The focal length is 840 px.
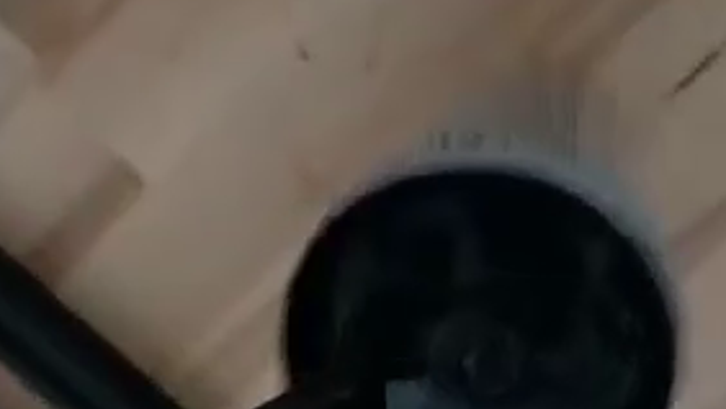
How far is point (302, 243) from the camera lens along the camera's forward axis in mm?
283

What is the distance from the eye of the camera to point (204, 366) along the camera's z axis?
0.30 m

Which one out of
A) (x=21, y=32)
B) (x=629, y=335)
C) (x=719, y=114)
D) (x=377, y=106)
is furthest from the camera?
(x=21, y=32)

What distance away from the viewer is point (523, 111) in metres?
0.26

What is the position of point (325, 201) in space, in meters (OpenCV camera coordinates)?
(-0.011, -0.001, 0.278)

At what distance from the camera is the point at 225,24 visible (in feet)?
0.89

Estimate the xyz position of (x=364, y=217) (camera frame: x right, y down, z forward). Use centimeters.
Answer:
(0.1, 0.2, 10.7)

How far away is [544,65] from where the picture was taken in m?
0.25

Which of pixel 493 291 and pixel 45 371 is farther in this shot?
pixel 45 371

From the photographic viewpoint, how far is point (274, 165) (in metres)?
0.28

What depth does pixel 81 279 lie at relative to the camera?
30.5 cm

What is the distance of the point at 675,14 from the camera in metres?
0.24

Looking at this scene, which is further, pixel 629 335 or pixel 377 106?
pixel 377 106

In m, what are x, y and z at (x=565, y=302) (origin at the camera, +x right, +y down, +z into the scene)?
(0.025, 0.012, 0.101)

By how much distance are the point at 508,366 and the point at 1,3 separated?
23.7 centimetres

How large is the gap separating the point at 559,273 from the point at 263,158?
0.19 meters

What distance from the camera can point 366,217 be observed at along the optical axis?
0.11m

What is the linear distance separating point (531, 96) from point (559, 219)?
0.16 m

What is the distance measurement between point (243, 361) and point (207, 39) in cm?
10.8

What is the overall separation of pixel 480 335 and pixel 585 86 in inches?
6.39

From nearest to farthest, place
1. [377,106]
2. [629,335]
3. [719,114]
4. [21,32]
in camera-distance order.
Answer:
[629,335] → [719,114] → [377,106] → [21,32]

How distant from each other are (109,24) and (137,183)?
0.165 feet

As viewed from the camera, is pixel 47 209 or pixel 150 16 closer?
pixel 150 16
